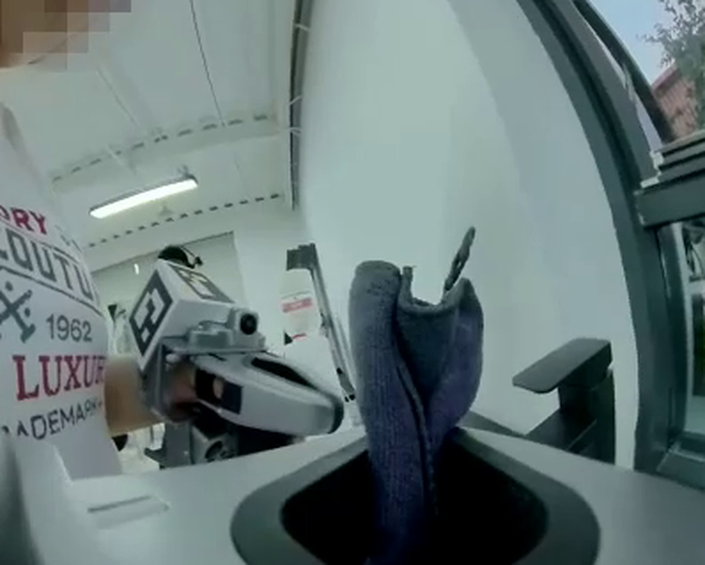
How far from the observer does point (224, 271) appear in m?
4.196

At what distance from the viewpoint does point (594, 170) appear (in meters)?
0.323

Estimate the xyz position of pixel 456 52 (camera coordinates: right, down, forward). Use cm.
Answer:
(14.8, -38.8, 34.6)

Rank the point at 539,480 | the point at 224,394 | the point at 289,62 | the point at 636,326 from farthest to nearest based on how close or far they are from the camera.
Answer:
the point at 289,62 > the point at 636,326 > the point at 224,394 > the point at 539,480

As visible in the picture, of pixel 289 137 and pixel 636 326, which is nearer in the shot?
pixel 636 326

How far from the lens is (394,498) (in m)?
0.079

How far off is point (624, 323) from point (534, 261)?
0.227 m

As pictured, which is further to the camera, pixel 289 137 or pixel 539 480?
pixel 289 137

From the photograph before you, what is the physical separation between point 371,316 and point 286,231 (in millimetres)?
4265

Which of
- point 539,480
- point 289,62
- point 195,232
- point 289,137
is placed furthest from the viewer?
point 195,232

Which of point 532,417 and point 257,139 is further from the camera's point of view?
point 257,139

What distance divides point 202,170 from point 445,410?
384.5 cm

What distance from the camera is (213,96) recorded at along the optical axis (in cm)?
211.0

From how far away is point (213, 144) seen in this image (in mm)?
2532

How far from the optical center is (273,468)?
7.0cm

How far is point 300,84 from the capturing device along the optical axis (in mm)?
2025

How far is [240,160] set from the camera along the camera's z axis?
312.7 centimetres

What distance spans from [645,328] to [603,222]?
22.0 cm

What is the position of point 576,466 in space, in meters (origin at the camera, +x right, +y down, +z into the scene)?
(0.061, 0.054, 0.049)

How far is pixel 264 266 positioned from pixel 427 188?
3.873m

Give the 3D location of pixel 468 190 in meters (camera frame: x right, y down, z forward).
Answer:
(0.189, -0.159, 0.410)

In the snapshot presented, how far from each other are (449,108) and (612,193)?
0.328m

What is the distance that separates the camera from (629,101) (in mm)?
268
